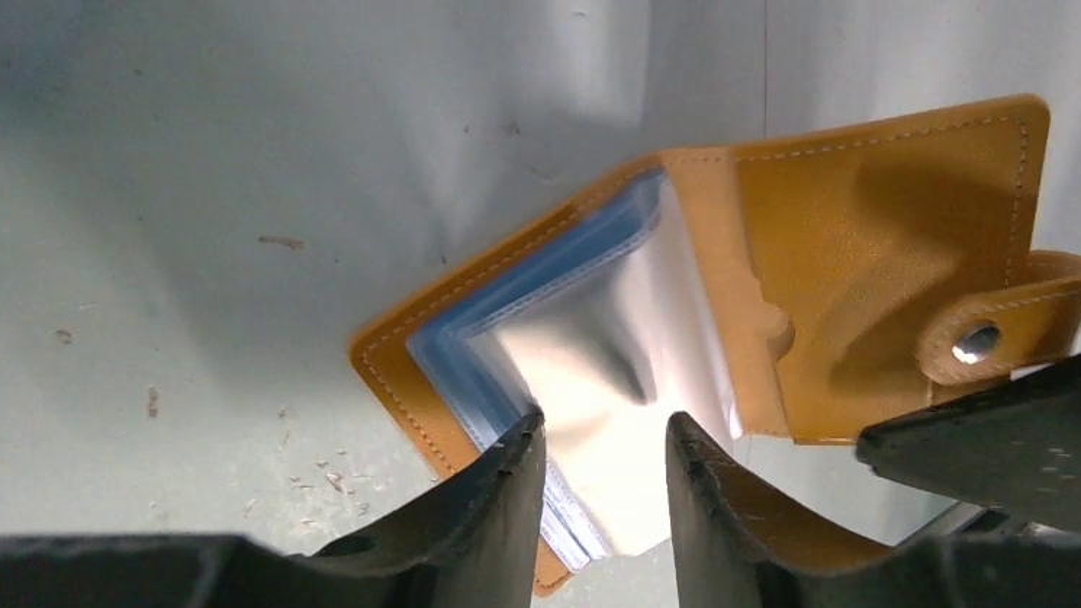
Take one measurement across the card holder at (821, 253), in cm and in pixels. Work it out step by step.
True size ~ 15.2 cm
Edge pixels: (353, 359), (1050, 251)
Size in pixels = sqrt((1050 - 353)**2 + (359 - 251)**2) = 705 px
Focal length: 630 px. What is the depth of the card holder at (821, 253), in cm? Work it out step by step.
Depth = focal length * true size / size in pixels = 630 * 15.2 / 705 = 13.6 cm
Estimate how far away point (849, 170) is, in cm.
13.1
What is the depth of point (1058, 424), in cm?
13.3
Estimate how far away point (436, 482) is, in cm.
15.4
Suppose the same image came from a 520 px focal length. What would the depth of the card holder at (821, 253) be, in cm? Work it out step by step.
Depth = focal length * true size / size in pixels = 520 * 15.2 / 705 = 11.2 cm
